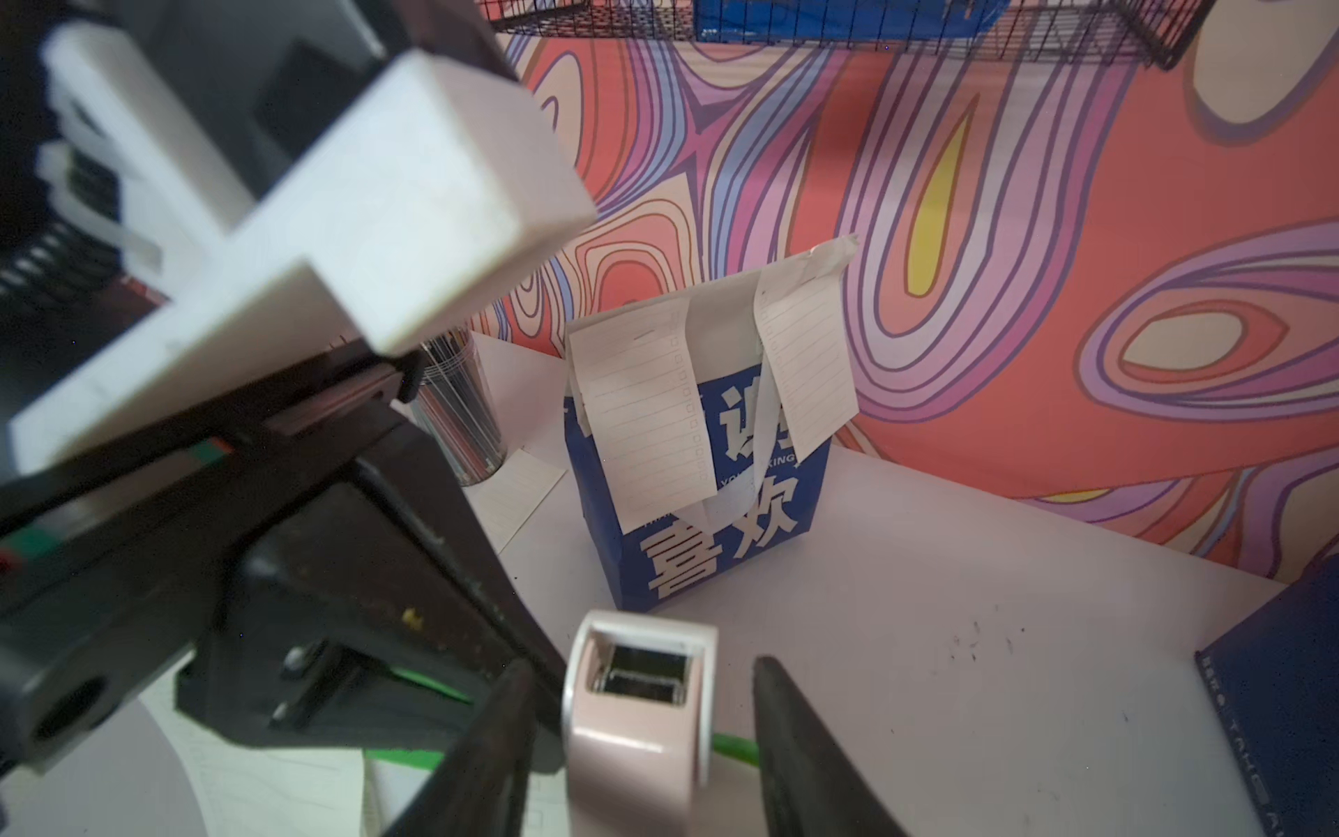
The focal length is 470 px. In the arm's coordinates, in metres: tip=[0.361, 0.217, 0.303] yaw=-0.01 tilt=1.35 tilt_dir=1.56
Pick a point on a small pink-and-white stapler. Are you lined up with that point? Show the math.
Small pink-and-white stapler: pixel (638, 732)
Spot straight below the gripper: (650, 701)
Gap right in the picture ~ -0.002 m
Gap up in the picture ~ -0.005 m
Picture right, in the arm's axes = (cos(yaw), sin(yaw)) = (cos(-0.01), sin(-0.01)) = (1.000, -0.010)
Picture up, in the arm's axes = (-sin(yaw), cos(yaw)) = (0.010, 1.000)
Move = gap right * picture right + gap up * picture up = -0.002 * (1.000, -0.010) + (-0.005) * (0.010, 1.000) = (-0.002, -0.005) m
Target = tip + move = (0.361, 0.217) + (-0.002, -0.005) = (0.359, 0.212) m
Length of the move = sqrt((-0.002)**2 + (-0.005)**2) = 0.005 m
Lined up (within 0.02 m)? 0.005 < 0.02, so yes
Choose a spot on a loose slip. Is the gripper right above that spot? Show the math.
Loose slip: pixel (525, 492)
Spot straight below the gripper: (650, 701)
Gap right in the picture ~ -0.135 m
Gap up in the picture ~ 0.303 m
Picture right, in the arm's axes = (cos(yaw), sin(yaw)) = (cos(-0.01), sin(-0.01)) = (1.000, -0.010)
Picture up, in the arm's axes = (-sin(yaw), cos(yaw)) = (0.010, 1.000)
Move = gap right * picture right + gap up * picture up = -0.135 * (1.000, -0.010) + 0.303 * (0.010, 1.000) = (-0.132, 0.304) m
Target = tip + move = (0.361, 0.217) + (-0.132, 0.304) = (0.229, 0.521) m
Length of the move = sqrt((-0.132)**2 + 0.304**2) = 0.331 m
Lined up (within 0.02 m)? 0.331 >= 0.02, so no
